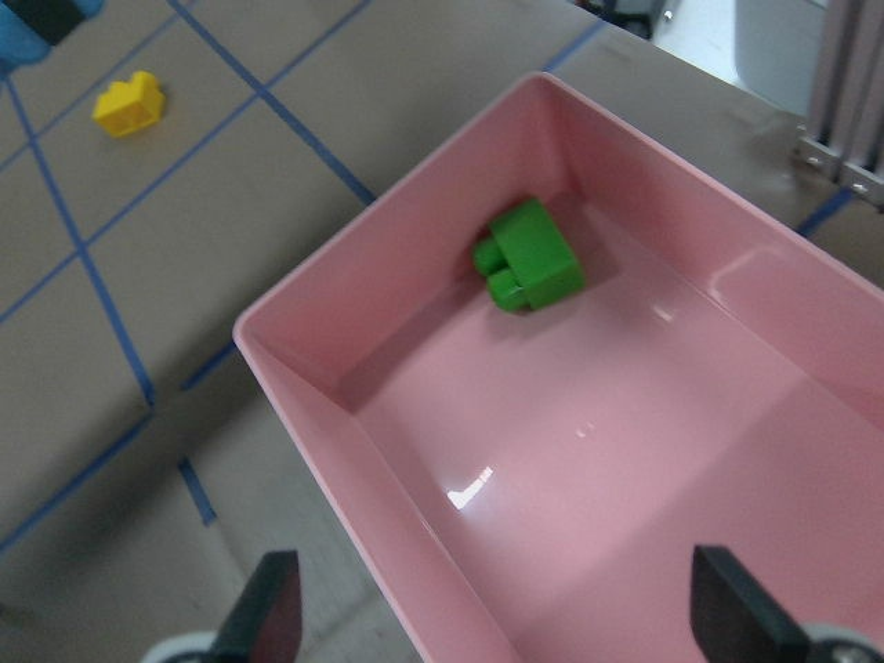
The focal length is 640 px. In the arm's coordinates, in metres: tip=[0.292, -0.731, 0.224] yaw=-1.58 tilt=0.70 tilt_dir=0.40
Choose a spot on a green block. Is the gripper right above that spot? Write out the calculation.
Green block: pixel (529, 265)
Going straight down, the gripper lands at: (604, 630)
Error right in the picture ~ -0.012 m
Error up in the picture ~ 0.209 m
Picture right, in the arm's axes = (cos(yaw), sin(yaw)) = (cos(-1.58), sin(-1.58)) = (-0.009, -1.000)
Picture up, in the arm's axes = (-sin(yaw), cos(yaw)) = (1.000, -0.009)
Move = error right * picture right + error up * picture up = -0.012 * (-0.009, -1.000) + 0.209 * (1.000, -0.009) = (0.209, 0.010) m
Goal = tip + move = (0.292, -0.731) + (0.209, 0.010) = (0.501, -0.721) m
Distance to move = sqrt(0.209**2 + 0.010**2) = 0.209 m
Lined up (within 0.02 m)? 0.209 >= 0.02, so no
